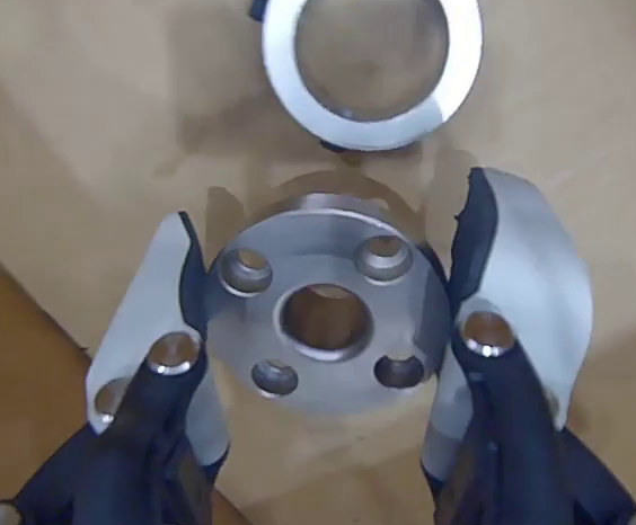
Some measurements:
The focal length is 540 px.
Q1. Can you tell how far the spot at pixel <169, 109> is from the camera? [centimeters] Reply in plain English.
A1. The z-distance from the camera to the spot at pixel <169, 109> is 14.2 centimeters.

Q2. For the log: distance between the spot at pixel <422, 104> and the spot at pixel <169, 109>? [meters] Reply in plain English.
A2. The actual distance between the spot at pixel <422, 104> and the spot at pixel <169, 109> is close to 0.067 meters.

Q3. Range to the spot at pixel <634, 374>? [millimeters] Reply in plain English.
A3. The estimated depth of the spot at pixel <634, 374> from the camera is 163 millimeters.

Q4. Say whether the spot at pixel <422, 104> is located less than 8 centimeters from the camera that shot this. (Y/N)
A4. N

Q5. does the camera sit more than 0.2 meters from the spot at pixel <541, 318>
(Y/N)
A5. N

